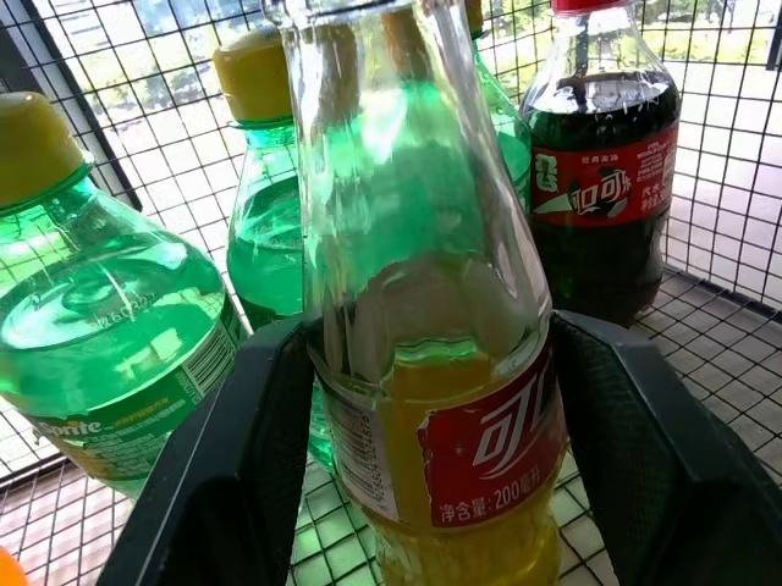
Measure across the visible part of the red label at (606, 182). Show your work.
Actual size ≈ 3.1 cm
Endpoints: (601, 150), (613, 223)
Apparent size = √((613 − 601)² + (223 − 150)²) = 74 px
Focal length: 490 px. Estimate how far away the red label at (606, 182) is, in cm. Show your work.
Depth = focal length × actual size ÷ apparent size = 490 × 3.1 ÷ 74 = 20.5 cm
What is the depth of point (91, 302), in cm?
11.9
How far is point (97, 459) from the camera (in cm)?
12.9
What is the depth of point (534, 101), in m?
0.201
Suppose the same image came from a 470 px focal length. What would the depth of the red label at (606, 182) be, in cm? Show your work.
Depth = focal length × actual size ÷ apparent size = 470 × 3.1 ÷ 74 = 19.7 cm
